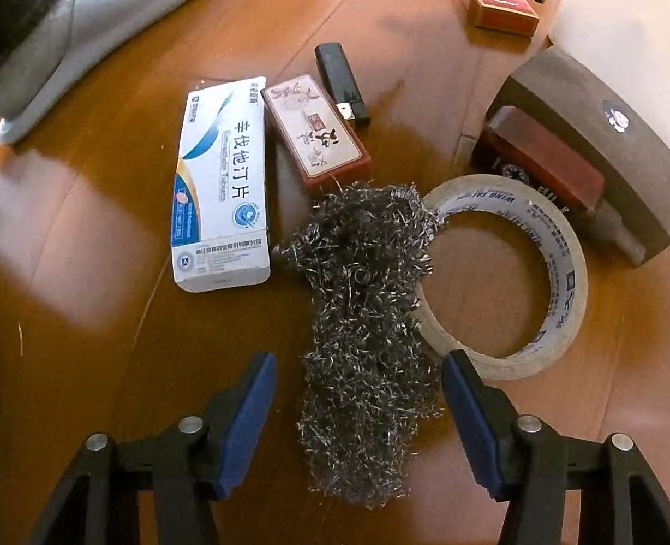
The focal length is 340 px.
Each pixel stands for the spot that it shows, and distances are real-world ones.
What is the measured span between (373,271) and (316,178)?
4.7cm

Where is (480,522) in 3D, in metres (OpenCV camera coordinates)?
(0.062, 0.111, 0.107)

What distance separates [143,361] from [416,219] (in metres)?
0.14

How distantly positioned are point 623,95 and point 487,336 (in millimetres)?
215

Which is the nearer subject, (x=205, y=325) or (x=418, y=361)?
(x=418, y=361)

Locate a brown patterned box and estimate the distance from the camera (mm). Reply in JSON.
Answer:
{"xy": [316, 132], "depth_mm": 139}

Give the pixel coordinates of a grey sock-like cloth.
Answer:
(88, 24)

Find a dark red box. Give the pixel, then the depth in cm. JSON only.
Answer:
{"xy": [542, 160], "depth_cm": 13.1}

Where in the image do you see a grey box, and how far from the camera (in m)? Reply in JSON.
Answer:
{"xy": [596, 138], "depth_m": 0.123}

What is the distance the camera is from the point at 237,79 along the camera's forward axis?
185mm

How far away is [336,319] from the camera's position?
0.387 ft

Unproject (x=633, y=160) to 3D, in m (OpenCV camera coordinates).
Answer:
(0.155, -0.060, 0.116)

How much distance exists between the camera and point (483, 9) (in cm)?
17.5

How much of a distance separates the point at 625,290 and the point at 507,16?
0.22 metres

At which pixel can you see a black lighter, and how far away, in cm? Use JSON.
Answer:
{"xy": [339, 79], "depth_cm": 16.6}

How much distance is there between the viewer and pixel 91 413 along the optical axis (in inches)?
5.21

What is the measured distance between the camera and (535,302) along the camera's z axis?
0.433 feet

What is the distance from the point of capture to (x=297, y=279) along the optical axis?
144 mm

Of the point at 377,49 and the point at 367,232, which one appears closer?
the point at 367,232

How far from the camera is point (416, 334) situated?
116mm

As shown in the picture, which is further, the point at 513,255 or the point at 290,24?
the point at 290,24

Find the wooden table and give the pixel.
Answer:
(61, 254)

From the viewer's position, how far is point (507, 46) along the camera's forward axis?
0.598 ft
